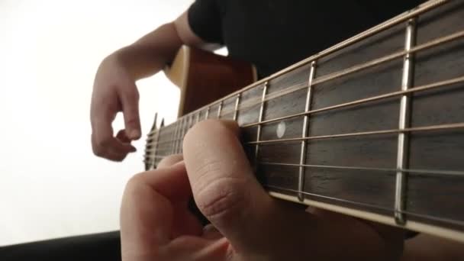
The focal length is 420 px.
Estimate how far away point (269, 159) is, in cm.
13.2
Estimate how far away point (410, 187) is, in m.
0.09
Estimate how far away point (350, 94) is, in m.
0.11
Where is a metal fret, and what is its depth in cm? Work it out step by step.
Location: (402, 126)
Edges: (397, 223), (411, 19)
Span in the image = √((411 - 397)² + (223 - 19)²) = 204 px
Physical span ≈ 4.6 cm
Distance = focal length · physical span / span in the image = 420 · 4.6 / 204 = 9.5 cm
